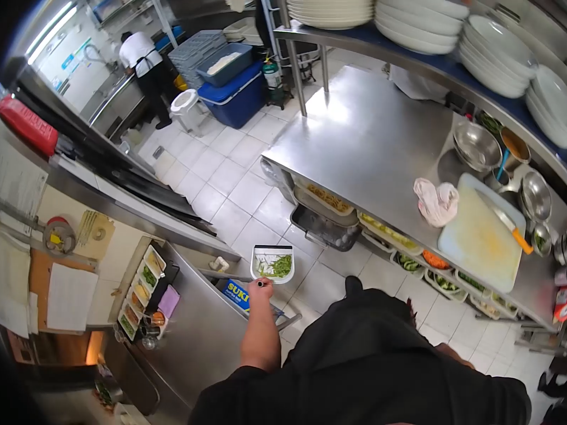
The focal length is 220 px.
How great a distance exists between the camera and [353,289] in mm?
1333

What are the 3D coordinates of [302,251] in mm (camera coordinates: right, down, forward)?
(136, 292, 1625)

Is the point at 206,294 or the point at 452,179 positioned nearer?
the point at 452,179

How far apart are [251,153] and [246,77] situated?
77.3cm

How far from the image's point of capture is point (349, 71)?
949 mm

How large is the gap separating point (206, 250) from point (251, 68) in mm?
1766

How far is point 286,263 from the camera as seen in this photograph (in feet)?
4.665

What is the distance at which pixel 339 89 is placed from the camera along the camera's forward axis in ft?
3.023

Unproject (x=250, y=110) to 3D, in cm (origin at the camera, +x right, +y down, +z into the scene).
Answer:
(-36.8, -105.5, 210.0)

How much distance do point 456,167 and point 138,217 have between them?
4.322ft

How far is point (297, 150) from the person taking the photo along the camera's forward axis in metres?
0.840

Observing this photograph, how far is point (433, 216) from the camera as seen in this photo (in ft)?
1.943

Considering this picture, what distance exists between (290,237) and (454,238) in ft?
3.987

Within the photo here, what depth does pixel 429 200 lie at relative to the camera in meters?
0.608

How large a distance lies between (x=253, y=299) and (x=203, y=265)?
778 mm

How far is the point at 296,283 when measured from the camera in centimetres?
154.0

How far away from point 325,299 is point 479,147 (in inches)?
51.77

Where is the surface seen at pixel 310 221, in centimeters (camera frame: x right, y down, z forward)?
(16.3, 5.5, 130.1)

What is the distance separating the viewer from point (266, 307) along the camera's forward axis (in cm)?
60.2
